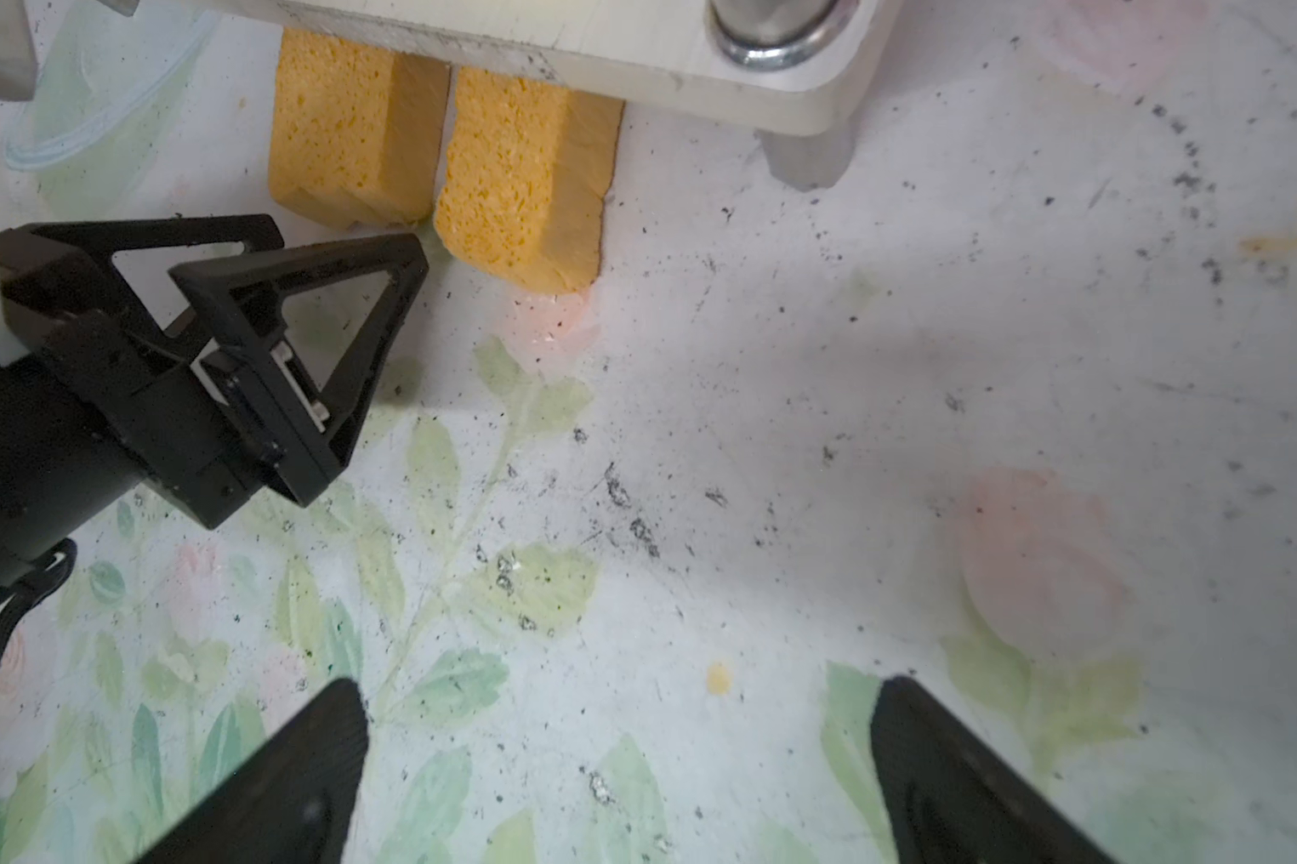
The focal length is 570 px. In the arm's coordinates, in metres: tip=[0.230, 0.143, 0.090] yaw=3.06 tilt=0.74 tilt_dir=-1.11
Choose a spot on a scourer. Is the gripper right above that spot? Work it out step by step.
Scourer: pixel (536, 135)
Going straight down, the gripper lands at: (735, 607)
Gap right in the picture ≈ -0.051 m
Gap up in the picture ≈ 0.137 m
Picture right, in the arm's axes = (cos(yaw), sin(yaw)) = (cos(3.06), sin(3.06)) = (-0.997, 0.082)
Picture up, in the arm's axes = (-sin(yaw), cos(yaw)) = (-0.082, -0.997)
Move = gap right × picture right + gap up × picture up = -0.051 × (-0.997, 0.082) + 0.137 × (-0.082, -0.997) = (0.040, -0.141) m
Target = tip + move = (0.230, 0.143) + (0.040, -0.141) = (0.270, 0.002) m
Length of the move = √(0.040² + (-0.141)²) = 0.147 m
Lined up (within 0.02 m)? 0.147 ≥ 0.02, so no
